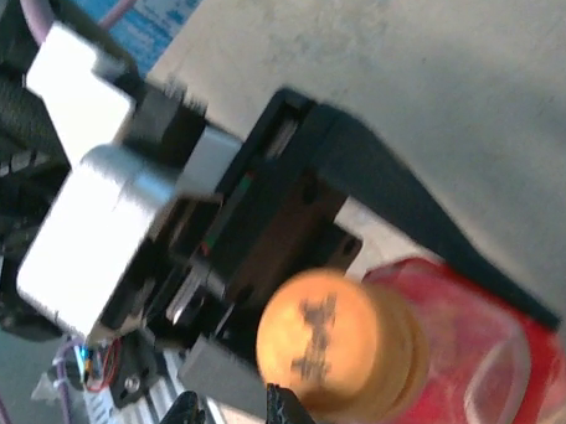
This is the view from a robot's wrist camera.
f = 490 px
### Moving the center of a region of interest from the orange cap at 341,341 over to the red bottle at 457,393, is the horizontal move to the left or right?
Right

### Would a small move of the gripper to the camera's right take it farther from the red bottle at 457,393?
No

